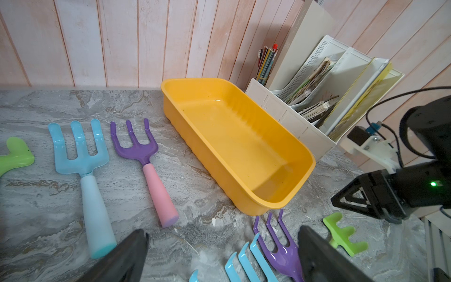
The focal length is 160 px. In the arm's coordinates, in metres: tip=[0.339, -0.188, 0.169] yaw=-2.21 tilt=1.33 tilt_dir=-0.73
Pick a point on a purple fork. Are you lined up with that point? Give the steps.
Purple fork: pixel (140, 152)
Going straight down, the gripper lands: below the image
Offset right in the image: about -0.108 m
Offset up in the image: about 0.171 m
Image right, in the arm's axes = (cos(yaw), sin(yaw)) = (cos(-2.21), sin(-2.21)) = (-0.597, -0.803)
Image up, in the arm's axes = (-sin(yaw), cos(yaw)) = (0.803, -0.597)
Move = offset right * image right + offset up * image up = -0.108 * (-0.597, -0.803) + 0.171 * (0.803, -0.597) = (0.202, -0.015) m
Target = tip + move = (0.339, -0.188) + (0.202, -0.015) = (0.541, -0.203) m
Length of the move = sqrt(0.202^2 + (-0.015)^2) = 0.203 m
Lined up (within 0.02 m)? 0.203 >= 0.02, so no
